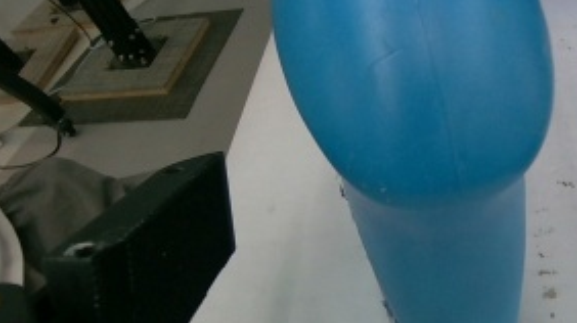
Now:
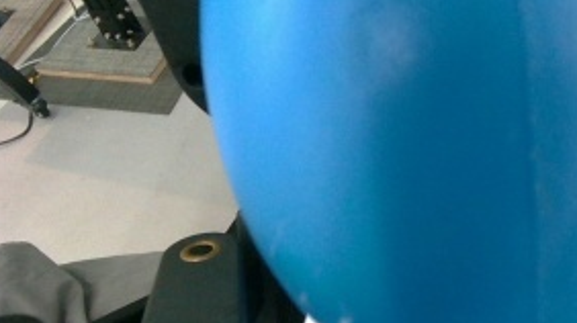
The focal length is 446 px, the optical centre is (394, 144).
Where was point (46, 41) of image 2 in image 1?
[66, 72]
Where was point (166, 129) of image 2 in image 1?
[185, 130]
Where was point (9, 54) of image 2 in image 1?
[35, 84]
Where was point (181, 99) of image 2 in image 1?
[195, 103]
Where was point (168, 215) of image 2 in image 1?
hidden
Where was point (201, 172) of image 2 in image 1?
hidden
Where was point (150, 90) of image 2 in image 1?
[166, 100]
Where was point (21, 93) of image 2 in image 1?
[50, 114]
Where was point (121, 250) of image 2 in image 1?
hidden
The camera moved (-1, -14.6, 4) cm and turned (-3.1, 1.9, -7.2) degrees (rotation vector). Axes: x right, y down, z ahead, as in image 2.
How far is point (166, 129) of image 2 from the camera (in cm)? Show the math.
Match in image 1: (185, 130)
Lens distortion: small
Corrected for the turn = (185, 130) rotated by (3.1, -1.9, 7.2) degrees = (171, 78)
Parallax in y = 78 - 129 = -51 px
Pixels from centre = 78 - 144 = -66 px
Depth = (focal length * move down - pixels from centre * move ahead) / parallax = (446 * (-14.6) - (-66) * 4) / (-51) = (-6511.6 - (-264)) / (-51) = -6247.6 / (-51) = 122.5 cm
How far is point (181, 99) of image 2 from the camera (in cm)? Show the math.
Match in image 1: (195, 103)
Lens distortion: small
Corrected for the turn = (195, 103) rotated by (3.1, -1.9, 7.2) degrees = (184, 52)
Parallax in y = 52 - 99 = -47 px
Pixels from centre = 52 - 144 = -92 px
Depth = (focal length * move down - pixels from centre * move ahead) / parallax = (446 * (-14.6) - (-92) * 4) / (-47) = (-6511.6 - (-368)) / (-47) = -6143.6 / (-47) = 130.7 cm
